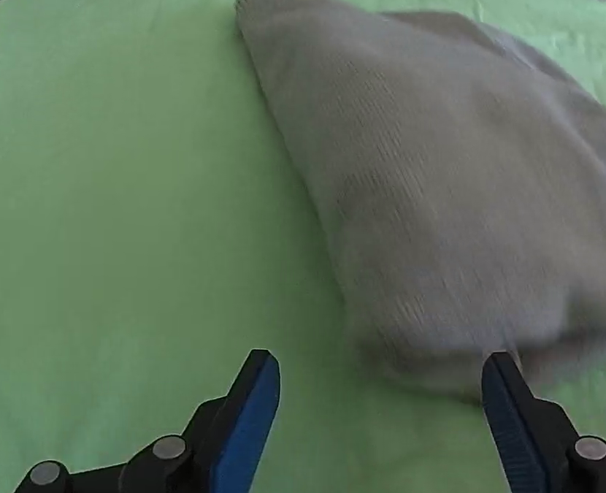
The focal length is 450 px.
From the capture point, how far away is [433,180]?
18.3cm

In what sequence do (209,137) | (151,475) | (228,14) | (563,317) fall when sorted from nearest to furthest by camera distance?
(151,475) < (563,317) < (209,137) < (228,14)

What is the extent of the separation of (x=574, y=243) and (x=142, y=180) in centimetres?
22.6

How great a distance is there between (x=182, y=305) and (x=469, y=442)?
0.451 feet

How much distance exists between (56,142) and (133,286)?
0.420 ft

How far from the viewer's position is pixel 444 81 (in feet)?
0.758

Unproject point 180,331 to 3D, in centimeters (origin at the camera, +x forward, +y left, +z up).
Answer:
(18.8, 5.4, -3.6)

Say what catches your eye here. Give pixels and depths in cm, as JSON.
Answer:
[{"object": "green sheet", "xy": [60, 228], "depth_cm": 21.3}, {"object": "folded beige knit garment", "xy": [463, 192], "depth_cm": 18.2}]

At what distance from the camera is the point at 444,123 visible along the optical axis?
0.674 feet

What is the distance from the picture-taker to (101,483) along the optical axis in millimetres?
75

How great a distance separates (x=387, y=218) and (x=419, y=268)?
0.025 meters

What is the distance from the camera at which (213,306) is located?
0.648 feet

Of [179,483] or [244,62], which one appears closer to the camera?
[179,483]

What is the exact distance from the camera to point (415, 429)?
169mm

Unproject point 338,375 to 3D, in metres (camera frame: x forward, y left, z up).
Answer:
(0.182, -0.014, -0.054)

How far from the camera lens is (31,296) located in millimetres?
186

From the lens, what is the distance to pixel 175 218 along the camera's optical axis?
227 millimetres

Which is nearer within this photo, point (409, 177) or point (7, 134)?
point (409, 177)
